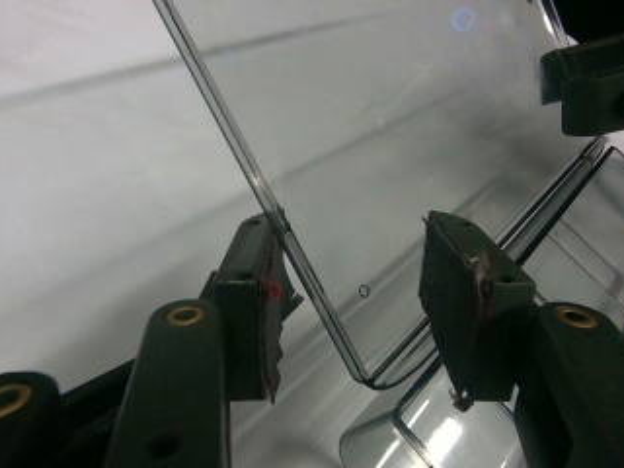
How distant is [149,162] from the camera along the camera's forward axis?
15.9cm

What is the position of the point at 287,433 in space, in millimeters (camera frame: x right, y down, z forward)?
(-7, 58, 123)

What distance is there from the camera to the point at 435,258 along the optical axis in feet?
0.300

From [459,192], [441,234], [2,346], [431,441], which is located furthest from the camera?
[459,192]

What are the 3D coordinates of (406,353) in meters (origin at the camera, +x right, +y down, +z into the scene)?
(0.020, 0.025, 0.089)

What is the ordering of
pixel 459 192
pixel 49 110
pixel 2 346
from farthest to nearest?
pixel 459 192
pixel 49 110
pixel 2 346

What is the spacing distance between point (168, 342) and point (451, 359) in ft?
0.175

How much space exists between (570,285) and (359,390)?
0.414ft

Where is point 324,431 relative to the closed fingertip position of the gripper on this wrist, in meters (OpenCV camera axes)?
(-0.007, 0.052, 0.014)

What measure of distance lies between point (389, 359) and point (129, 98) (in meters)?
0.147

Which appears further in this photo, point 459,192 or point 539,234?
point 459,192

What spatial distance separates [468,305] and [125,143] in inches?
5.44

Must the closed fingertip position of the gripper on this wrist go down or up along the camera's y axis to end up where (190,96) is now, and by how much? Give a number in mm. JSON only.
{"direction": "up", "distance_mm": 67}

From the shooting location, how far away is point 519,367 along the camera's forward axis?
0.236 ft

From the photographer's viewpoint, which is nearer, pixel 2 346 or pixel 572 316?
pixel 572 316

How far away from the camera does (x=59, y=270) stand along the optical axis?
127 millimetres

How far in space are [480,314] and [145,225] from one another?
0.373 ft

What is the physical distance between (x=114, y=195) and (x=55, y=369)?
60mm

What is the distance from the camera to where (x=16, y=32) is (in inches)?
6.76

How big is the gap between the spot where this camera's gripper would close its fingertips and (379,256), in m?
0.058

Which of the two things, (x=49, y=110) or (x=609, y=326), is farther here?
(x=49, y=110)

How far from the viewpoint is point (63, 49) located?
0.175 meters

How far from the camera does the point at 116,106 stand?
0.550 ft

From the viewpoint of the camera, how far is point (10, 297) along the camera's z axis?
0.390 feet

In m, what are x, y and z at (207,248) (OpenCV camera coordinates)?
(-0.036, 0.005, 0.147)

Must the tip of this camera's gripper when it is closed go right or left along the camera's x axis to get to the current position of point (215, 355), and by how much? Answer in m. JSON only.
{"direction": "left", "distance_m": 0.024}

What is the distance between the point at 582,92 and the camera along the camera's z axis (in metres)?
0.166
